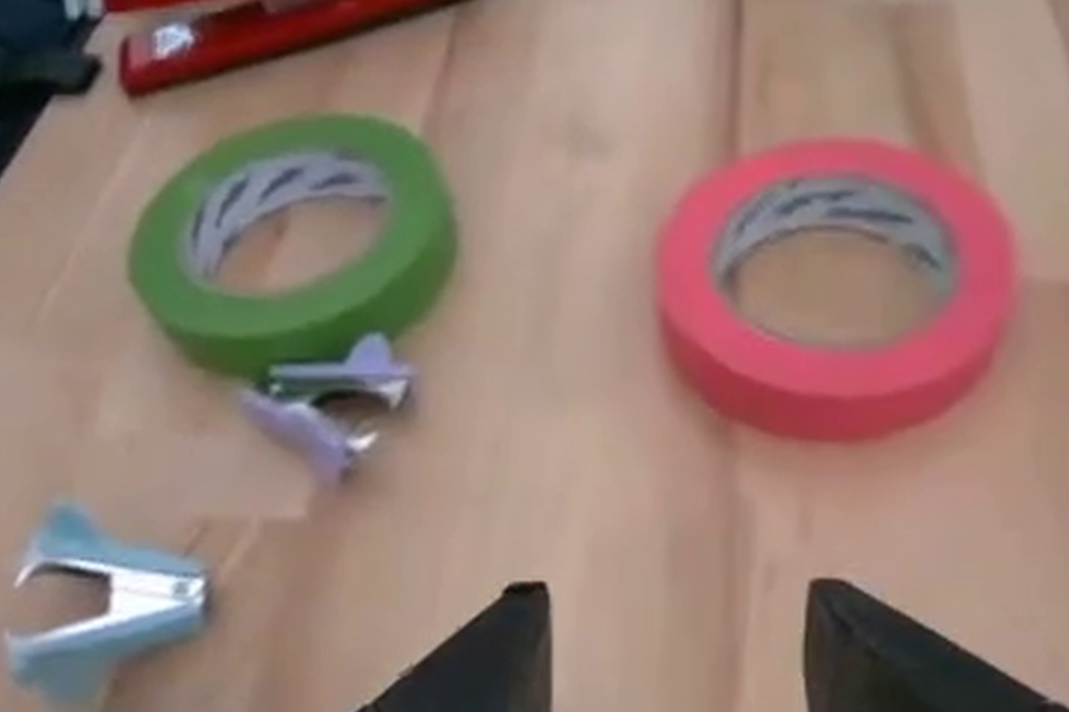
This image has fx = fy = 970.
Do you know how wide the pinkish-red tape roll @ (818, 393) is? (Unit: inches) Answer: 4.4 in or so.
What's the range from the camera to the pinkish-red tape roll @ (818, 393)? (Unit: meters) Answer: Roughly 0.292 m.
